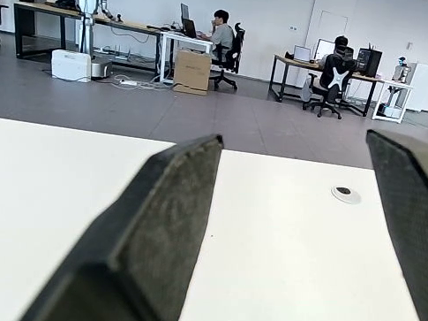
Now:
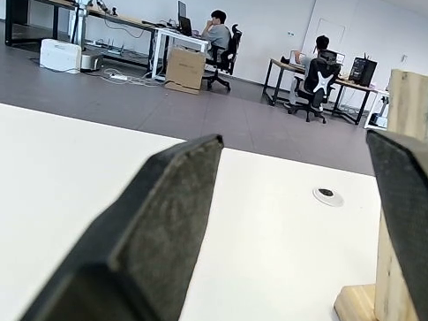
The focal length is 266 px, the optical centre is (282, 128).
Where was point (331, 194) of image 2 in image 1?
[348, 192]
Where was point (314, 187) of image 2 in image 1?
[331, 186]
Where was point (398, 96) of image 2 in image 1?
moved
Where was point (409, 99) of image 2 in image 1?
moved
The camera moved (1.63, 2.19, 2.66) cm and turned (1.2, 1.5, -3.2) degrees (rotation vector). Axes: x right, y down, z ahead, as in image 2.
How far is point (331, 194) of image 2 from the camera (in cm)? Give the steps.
Same point in image 1: (348, 192)
Lens distortion: small
Without the rotation = (348, 192) rotated by (-1.2, -1.5, 3.2) degrees = (337, 201)
Disparity in y = 201 - 194 = 7 px, too small to triangulate
Estimated depth ≈ 53.7 cm
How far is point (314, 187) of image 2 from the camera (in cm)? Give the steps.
Same point in image 1: (331, 186)
Lens distortion: small
Without the rotation = (331, 186) rotated by (-1.2, -1.5, 3.2) degrees = (321, 194)
Disparity in x = 321 - 314 = 7 px, too small to triangulate
Estimated depth ≈ 54.0 cm
